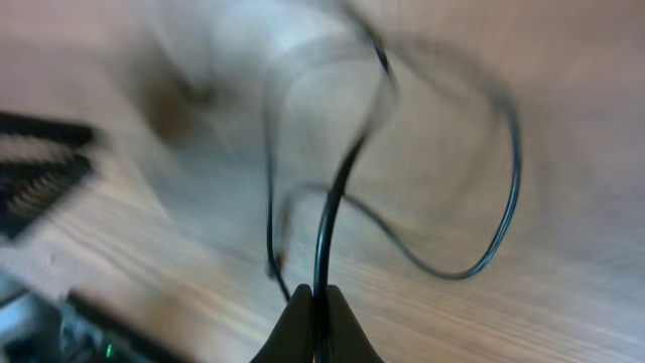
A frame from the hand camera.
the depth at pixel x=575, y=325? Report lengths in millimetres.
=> around 167mm
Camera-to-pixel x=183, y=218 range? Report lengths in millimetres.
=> around 289mm
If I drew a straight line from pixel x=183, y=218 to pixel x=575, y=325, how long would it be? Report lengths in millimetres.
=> around 283mm
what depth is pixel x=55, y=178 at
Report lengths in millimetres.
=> around 234mm
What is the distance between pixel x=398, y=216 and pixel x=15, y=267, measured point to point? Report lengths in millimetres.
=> around 716mm
